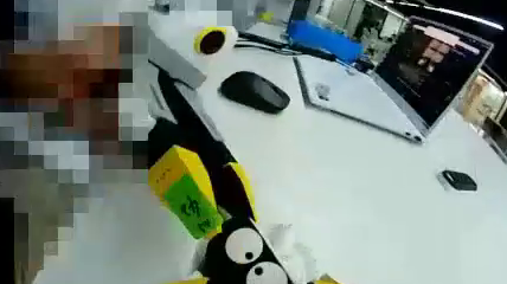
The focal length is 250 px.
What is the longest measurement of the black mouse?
4 inches.

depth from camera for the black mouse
13 inches.

